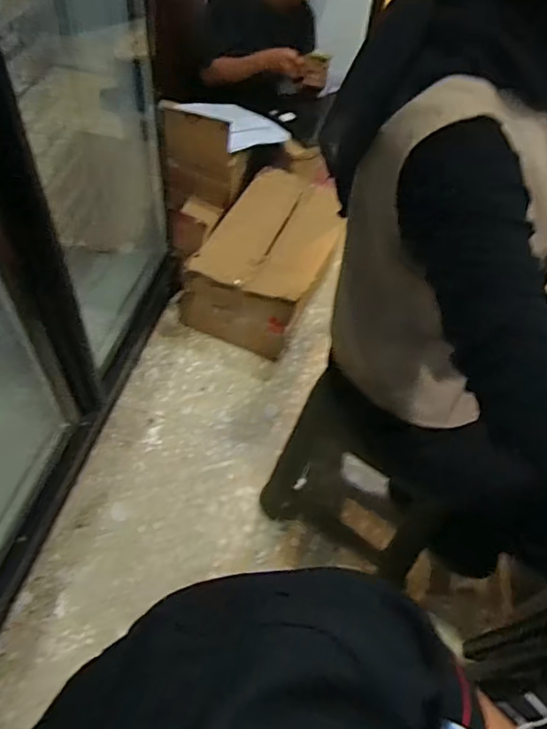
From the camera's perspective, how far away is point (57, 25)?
0.958 m

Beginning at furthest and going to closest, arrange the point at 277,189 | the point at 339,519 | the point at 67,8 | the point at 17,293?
the point at 277,189 > the point at 339,519 > the point at 67,8 > the point at 17,293

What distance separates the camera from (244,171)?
144.3 centimetres

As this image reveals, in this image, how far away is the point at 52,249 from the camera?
75.9 centimetres

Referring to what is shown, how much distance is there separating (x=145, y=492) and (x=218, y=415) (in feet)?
0.812

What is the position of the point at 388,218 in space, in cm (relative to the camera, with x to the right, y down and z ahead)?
(11.0, -14.0, 49.4)

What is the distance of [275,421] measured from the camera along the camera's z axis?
1324 mm

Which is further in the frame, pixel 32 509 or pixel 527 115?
pixel 32 509

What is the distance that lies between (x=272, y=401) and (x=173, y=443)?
26.5 cm

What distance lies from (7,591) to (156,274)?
74.6cm

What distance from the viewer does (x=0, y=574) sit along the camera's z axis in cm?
89.7

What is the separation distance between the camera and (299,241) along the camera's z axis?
1404mm

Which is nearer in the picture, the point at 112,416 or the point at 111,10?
the point at 111,10

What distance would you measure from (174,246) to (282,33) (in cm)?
95.9

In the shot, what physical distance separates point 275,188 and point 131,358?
0.638 metres

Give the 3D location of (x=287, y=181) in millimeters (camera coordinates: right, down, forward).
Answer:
(41, -539, 1510)

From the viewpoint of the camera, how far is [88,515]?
1.154 meters

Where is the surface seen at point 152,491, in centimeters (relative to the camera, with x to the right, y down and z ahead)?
(-27.1, 28.3, 120.1)

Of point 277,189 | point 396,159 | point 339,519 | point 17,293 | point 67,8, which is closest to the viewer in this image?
point 396,159

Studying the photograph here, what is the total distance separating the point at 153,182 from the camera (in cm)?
119.6

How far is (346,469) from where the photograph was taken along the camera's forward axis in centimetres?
128.2

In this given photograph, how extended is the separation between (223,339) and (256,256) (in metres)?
0.253

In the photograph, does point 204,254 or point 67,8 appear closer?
point 67,8
